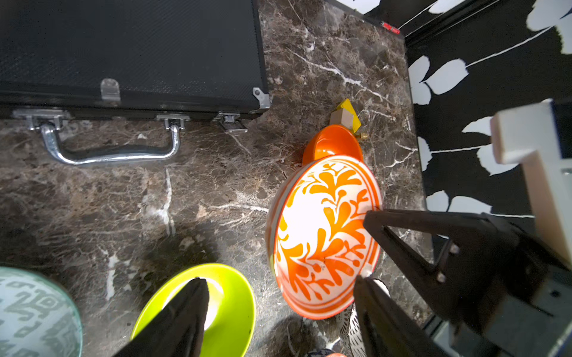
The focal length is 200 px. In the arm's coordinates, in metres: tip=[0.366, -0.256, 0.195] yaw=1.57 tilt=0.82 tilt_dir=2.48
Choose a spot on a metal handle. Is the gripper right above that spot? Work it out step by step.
Metal handle: pixel (152, 153)
Spot straight below the gripper: (200, 237)
Error right in the picture ≈ -0.055 m
Error up in the picture ≈ 0.089 m
Picture right, in the arm's axes = (cos(yaw), sin(yaw)) = (cos(1.57), sin(1.57)) = (0.001, 1.000)
Picture up, in the arm's axes = (-sin(yaw), cos(yaw)) = (-1.000, 0.001)
Move = error right × picture right + error up × picture up = -0.055 × (0.001, 1.000) + 0.089 × (-1.000, 0.001) = (-0.089, -0.055) m
Goal = tip + move = (0.366, -0.256) + (-0.089, -0.055) = (0.277, -0.311) m
Length of the move = √((-0.089)² + (-0.055)²) = 0.105 m
Lined up (within 0.02 m)? 0.105 ≥ 0.02, so no
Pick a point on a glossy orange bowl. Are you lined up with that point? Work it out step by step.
Glossy orange bowl: pixel (334, 140)
Spot straight below the gripper: (200, 237)
Error right in the picture ≈ 0.191 m
Error up in the picture ≈ 0.133 m
Picture right, in the arm's axes = (cos(yaw), sin(yaw)) = (cos(1.57), sin(1.57)) = (0.001, 1.000)
Picture up, in the arm's axes = (-sin(yaw), cos(yaw)) = (-1.000, 0.001)
Move = error right × picture right + error up × picture up = 0.191 × (0.001, 1.000) + 0.133 × (-1.000, 0.001) = (-0.133, 0.191) m
Goal = tip + move = (0.366, -0.256) + (-0.133, 0.191) = (0.233, -0.065) m
Length of the move = √((-0.133)² + 0.191²) = 0.233 m
Lined up (within 0.02 m)? 0.233 ≥ 0.02, so no
